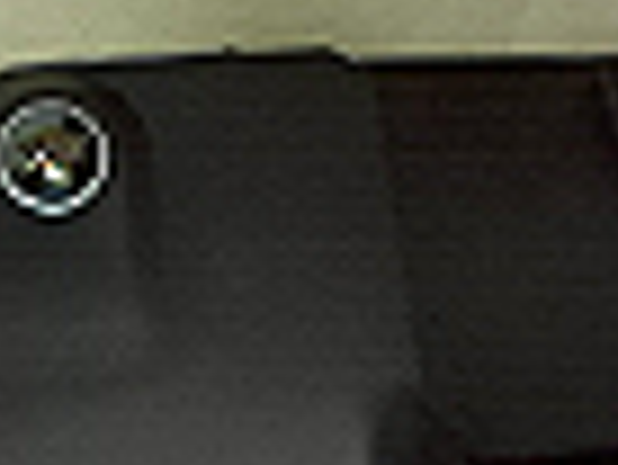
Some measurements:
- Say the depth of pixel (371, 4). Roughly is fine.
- 30 in
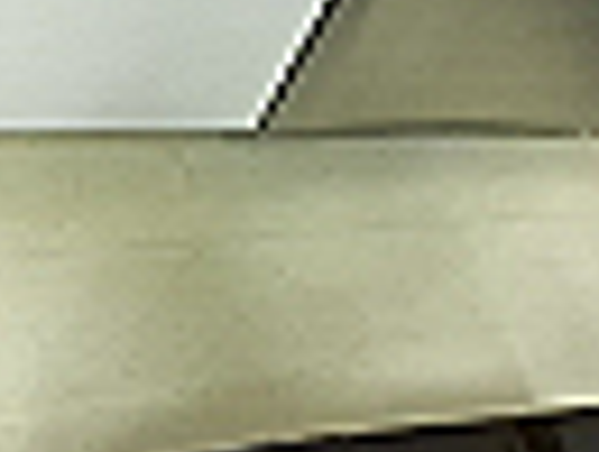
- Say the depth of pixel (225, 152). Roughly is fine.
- 43 in
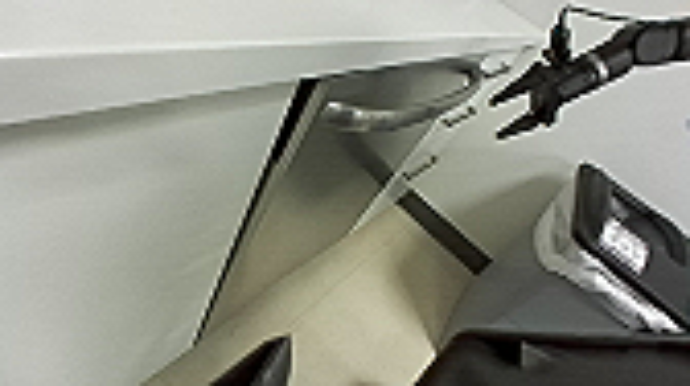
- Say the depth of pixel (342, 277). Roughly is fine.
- 52 in
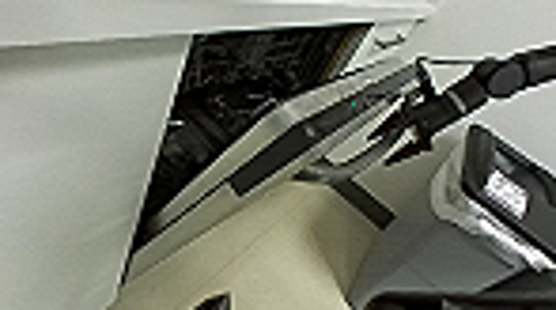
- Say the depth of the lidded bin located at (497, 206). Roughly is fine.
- 32 in
